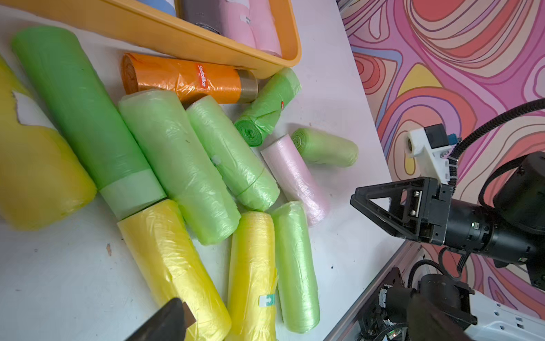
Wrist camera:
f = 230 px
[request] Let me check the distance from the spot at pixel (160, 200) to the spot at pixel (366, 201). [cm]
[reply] The real-world distance between the spot at pixel (160, 200) and the spot at pixel (366, 201) is approximately 23 centimeters.
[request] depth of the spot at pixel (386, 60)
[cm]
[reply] The camera sees the spot at pixel (386, 60) at a depth of 68 centimeters.
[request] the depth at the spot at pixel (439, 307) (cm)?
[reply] The distance between the camera and the spot at pixel (439, 307) comes out to 34 centimeters.
